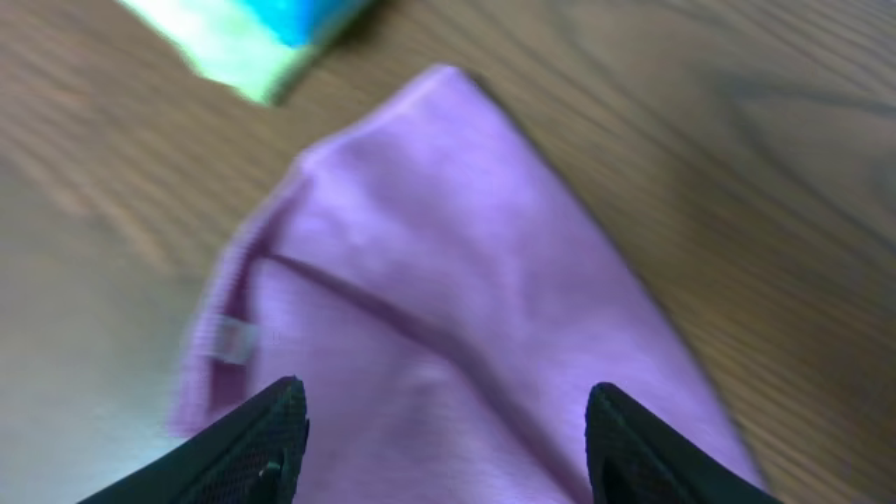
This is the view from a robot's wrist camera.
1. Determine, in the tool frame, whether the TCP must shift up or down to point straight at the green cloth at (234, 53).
In the gripper frame, pointing straight at the green cloth at (234, 53) requires the gripper to move up.
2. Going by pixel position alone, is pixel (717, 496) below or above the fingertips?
Pixel (717, 496) appears below the fingertips in the 2D image.
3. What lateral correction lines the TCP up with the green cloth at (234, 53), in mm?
Looks like 109 millimetres left.
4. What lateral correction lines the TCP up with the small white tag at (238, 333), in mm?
Looks like 106 millimetres left.
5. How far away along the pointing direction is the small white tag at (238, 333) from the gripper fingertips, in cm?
12.1 centimetres.
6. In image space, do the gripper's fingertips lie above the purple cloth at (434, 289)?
No.
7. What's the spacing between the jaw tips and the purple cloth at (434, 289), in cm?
The gap is 14.2 centimetres.
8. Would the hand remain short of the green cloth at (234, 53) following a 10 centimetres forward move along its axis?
Yes.
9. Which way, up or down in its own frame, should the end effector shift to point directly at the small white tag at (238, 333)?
You'd move down.
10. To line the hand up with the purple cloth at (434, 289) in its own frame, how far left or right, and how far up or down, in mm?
Move the gripper 6 millimetres left and 45 millimetres down.
